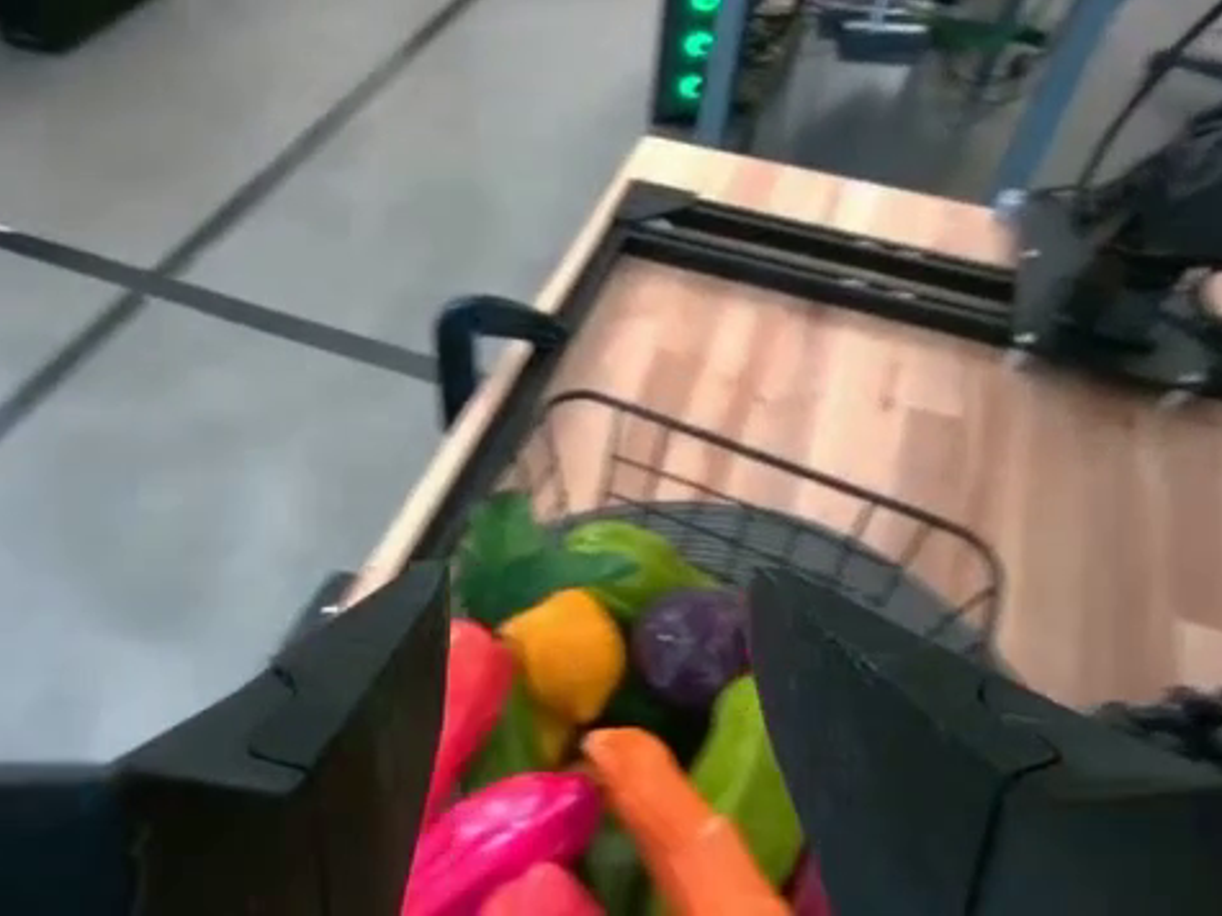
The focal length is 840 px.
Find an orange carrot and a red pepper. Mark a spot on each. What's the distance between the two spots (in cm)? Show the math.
Orange carrot: pixel (701, 865), depth ≈ 26.2 cm
Red pepper: pixel (477, 657), depth ≈ 33.2 cm
Gap in the image plane ≈ 9.1 cm
Depth gap = 33.2 - 26.2 = 7.0 cm
Total distance = √(gap in the image plane² + depth gap²) = √(9.1² + 7.0²) = 11.5 cm
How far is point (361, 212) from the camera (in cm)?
213.7
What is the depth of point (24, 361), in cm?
178.4
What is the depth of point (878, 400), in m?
0.587
